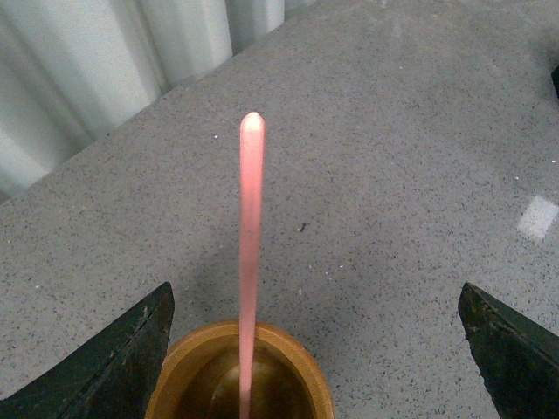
<question>Based on the wrist camera image, which vertical direction must the end effector shift to point directly at the salmon-pink chopstick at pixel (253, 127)? Answer in a sentence.</question>
<answer>To be aimed dead at the salmon-pink chopstick, I should move in my camera view up.</answer>
<question>What lateral offset do the fingertips have to make up to be aligned with the salmon-pink chopstick, in cm? Answer in a sentence.</question>
<answer>Seen from the wrist camera, the salmon-pink chopstick is offset from the fingertips by 1.6 cm to the left.</answer>
<question>What forward distance along the approach axis separates the fingertips from the salmon-pink chopstick, in cm? Answer in a sentence.</question>
<answer>Projected onto the approach axis, the distance from the fingertips to the salmon-pink chopstick comes to 2.7 cm.</answer>
